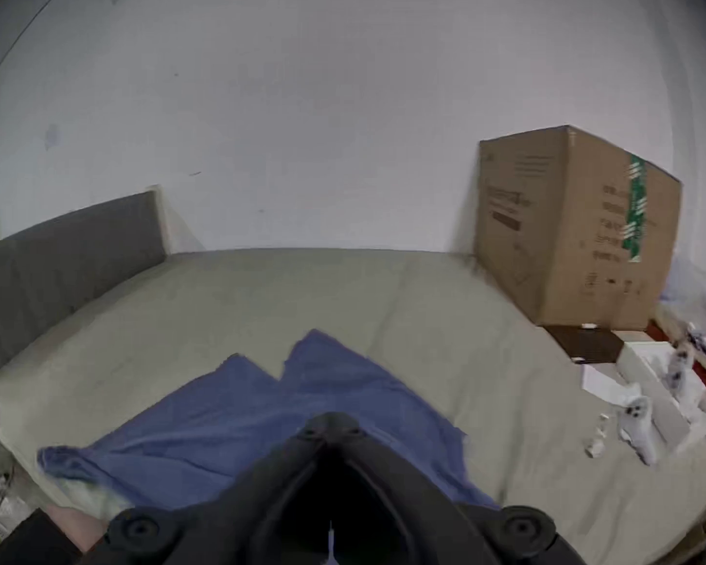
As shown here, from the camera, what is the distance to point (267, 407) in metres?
0.376

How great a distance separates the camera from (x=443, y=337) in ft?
1.864

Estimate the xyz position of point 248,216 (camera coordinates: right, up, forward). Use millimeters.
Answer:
(-479, 312, 1195)

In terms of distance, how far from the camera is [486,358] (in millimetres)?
499

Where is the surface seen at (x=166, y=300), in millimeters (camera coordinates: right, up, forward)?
(-580, -47, 730)

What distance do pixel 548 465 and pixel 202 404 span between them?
0.531 m

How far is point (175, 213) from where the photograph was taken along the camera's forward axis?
1201 millimetres

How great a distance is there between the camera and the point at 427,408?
1.244 ft

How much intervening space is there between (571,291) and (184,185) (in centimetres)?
157.9

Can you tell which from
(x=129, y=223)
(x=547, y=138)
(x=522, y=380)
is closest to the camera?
(x=522, y=380)

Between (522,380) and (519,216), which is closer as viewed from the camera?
(522,380)

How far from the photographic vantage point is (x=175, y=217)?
1210 mm

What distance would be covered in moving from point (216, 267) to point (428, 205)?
2.979 ft

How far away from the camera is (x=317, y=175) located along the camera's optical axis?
111.0cm

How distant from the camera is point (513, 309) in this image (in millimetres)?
696

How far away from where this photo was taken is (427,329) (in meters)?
0.599

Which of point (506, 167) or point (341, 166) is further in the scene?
point (341, 166)

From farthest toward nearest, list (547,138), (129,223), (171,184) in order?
1. (171,184)
2. (129,223)
3. (547,138)

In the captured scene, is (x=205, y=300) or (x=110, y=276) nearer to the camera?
(x=205, y=300)

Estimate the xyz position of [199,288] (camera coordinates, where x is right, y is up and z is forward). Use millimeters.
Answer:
(-504, -12, 813)

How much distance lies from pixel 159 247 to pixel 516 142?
1.577 metres

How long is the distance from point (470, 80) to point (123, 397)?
1.488m

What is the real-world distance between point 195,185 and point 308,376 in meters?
1.168
